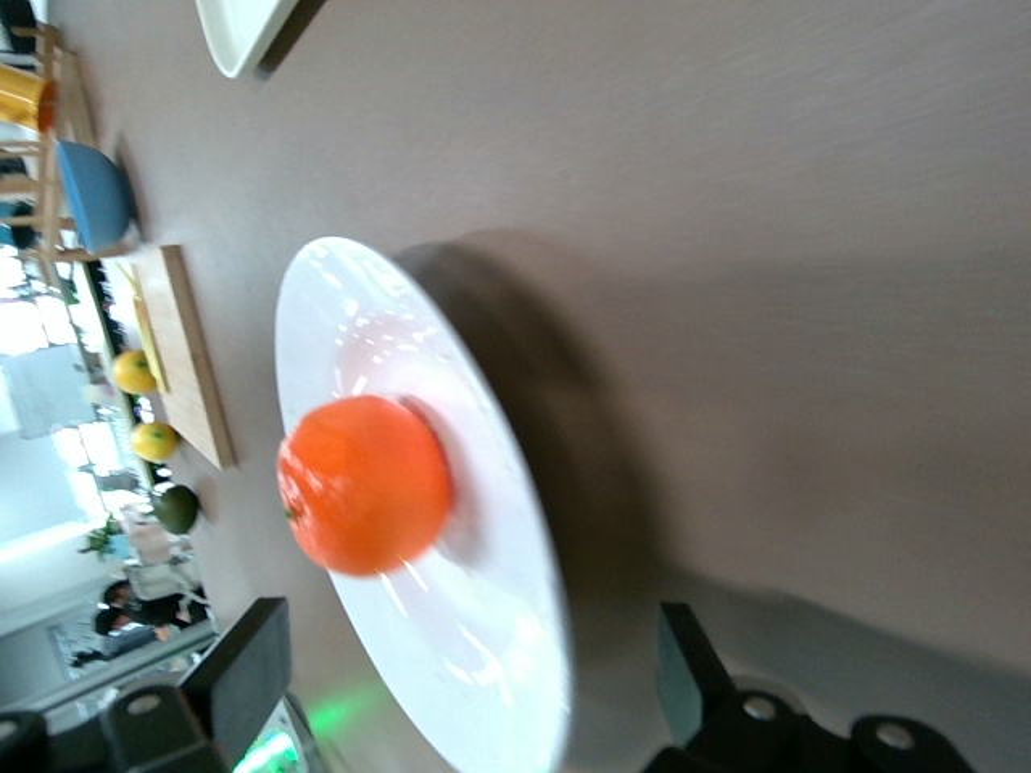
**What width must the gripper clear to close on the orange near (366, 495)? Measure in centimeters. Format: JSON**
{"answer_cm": 6.3}

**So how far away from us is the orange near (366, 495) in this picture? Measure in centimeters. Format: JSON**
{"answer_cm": 22.8}

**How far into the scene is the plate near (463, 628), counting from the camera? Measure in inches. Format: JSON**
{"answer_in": 10.6}

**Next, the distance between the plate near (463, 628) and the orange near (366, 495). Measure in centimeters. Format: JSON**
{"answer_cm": 8.3}

